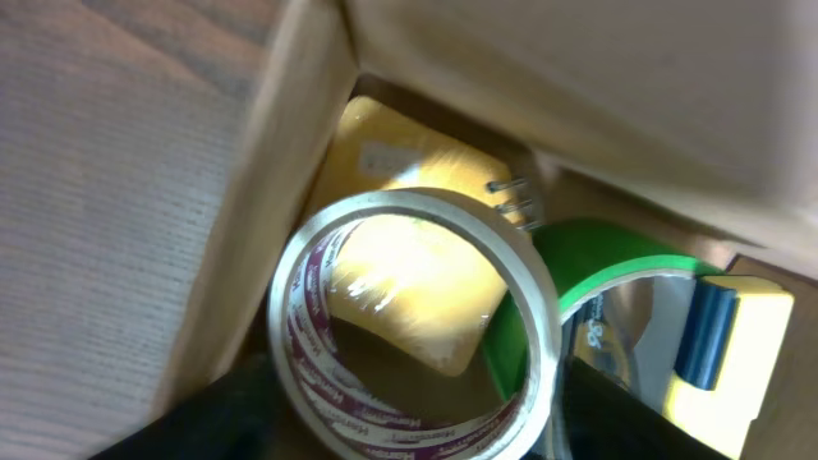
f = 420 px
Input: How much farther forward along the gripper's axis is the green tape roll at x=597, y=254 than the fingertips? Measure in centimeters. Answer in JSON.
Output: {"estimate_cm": 5}
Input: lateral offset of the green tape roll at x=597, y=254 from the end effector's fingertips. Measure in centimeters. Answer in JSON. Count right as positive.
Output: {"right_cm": 6}
